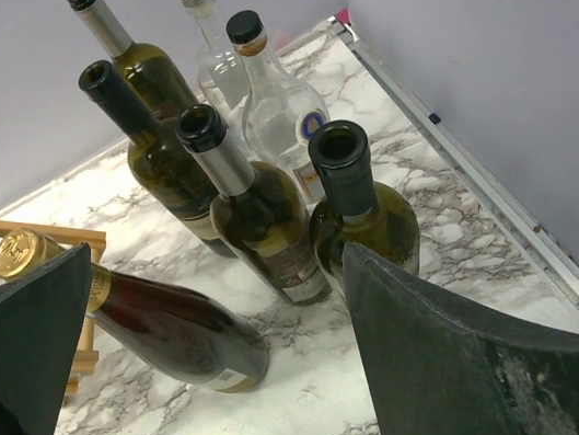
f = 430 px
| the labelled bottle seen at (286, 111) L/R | right |
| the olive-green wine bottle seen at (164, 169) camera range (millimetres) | 381 |
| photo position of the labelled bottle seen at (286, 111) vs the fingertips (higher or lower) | higher |
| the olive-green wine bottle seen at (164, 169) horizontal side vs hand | left |
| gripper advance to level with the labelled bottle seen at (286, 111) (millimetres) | 244 |
